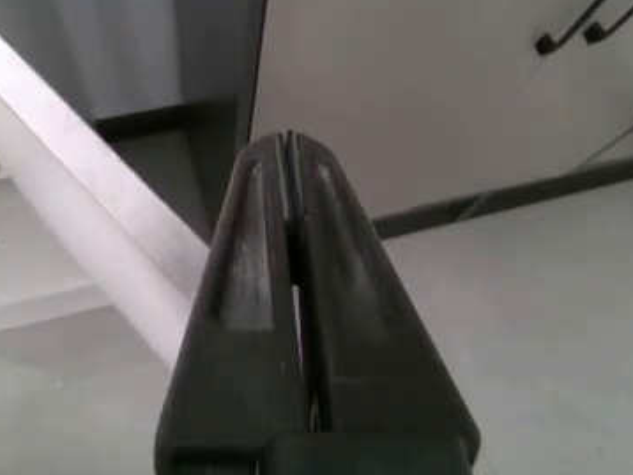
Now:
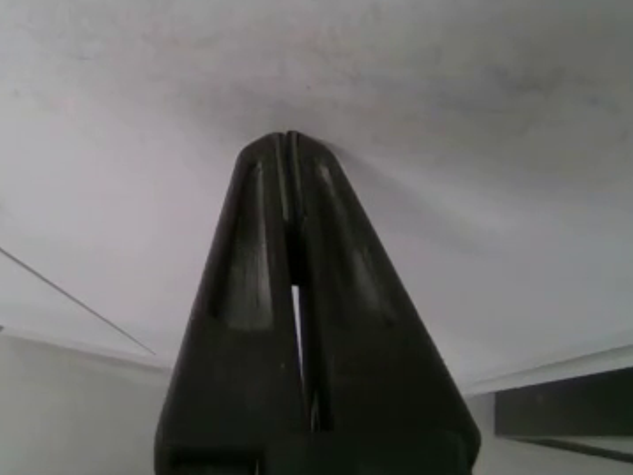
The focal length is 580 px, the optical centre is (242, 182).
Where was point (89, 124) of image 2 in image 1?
out of view
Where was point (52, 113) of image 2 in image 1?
out of view
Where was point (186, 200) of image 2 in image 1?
out of view
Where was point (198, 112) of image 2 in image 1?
out of view
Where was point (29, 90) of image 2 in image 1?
out of view
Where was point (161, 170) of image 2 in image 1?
out of view
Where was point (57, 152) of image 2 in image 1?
out of view
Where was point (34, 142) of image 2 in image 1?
out of view
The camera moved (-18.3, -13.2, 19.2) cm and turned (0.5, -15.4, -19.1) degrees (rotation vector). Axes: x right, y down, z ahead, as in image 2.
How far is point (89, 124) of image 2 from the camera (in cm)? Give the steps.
Match in image 1: out of view, so can't triangulate
Depth by eye ~ 17.5 cm
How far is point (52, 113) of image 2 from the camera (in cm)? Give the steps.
Match in image 1: out of view, so can't triangulate
Depth by eye ~ 17.4 cm
